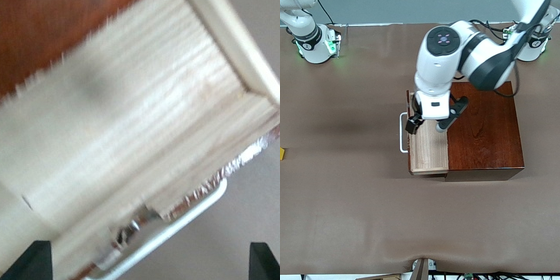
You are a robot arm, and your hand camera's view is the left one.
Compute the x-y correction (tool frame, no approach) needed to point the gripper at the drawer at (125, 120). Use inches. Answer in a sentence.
In the plane normal to the approach direction, the tool must move to align with the drawer at (125, 120) by 1.3 in to the left and 2.4 in up.
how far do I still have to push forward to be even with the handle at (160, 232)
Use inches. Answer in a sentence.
Projected onto the approach axis, the distance from the fingertips to the handle at (160, 232) comes to 4.4 in.
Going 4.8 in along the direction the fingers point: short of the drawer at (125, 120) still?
yes
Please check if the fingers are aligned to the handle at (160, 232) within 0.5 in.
no
